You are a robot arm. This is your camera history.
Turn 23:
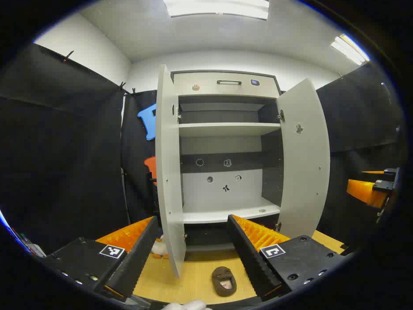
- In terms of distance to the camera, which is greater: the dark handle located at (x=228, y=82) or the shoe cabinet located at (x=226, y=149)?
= shoe cabinet
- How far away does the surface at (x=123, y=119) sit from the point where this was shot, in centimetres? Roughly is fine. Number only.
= 107
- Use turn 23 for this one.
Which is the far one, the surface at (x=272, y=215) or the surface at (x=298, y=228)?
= surface at (x=272, y=215)
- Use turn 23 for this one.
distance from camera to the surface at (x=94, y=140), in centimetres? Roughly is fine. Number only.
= 72
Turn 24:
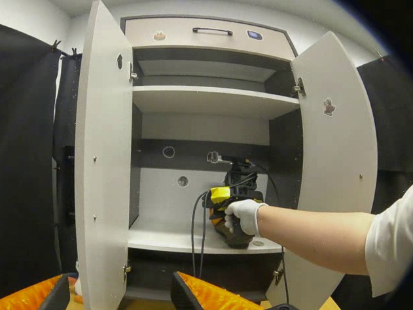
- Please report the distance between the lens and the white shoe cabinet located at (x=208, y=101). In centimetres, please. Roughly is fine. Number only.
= 62
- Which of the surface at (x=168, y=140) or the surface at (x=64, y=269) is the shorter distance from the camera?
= surface at (x=168, y=140)
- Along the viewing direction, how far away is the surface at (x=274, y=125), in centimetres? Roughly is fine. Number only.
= 78
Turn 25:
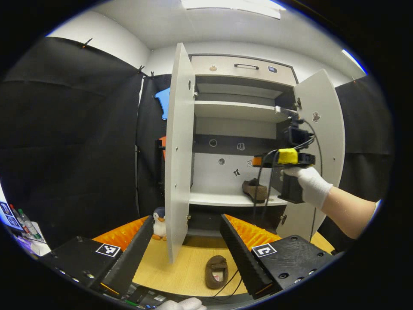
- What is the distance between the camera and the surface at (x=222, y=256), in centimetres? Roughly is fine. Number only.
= 47
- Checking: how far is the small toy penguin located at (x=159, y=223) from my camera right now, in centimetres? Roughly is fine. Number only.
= 61
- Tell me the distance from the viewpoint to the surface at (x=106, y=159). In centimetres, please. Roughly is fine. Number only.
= 74
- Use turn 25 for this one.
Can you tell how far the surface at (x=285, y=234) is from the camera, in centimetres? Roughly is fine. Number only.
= 43
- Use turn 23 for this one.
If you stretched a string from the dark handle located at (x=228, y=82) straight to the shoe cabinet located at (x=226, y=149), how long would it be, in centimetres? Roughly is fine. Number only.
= 43
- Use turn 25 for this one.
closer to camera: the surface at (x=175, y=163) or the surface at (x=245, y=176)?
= surface at (x=175, y=163)
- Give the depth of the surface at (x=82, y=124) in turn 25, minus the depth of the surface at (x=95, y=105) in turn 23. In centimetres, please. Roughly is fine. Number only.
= -17
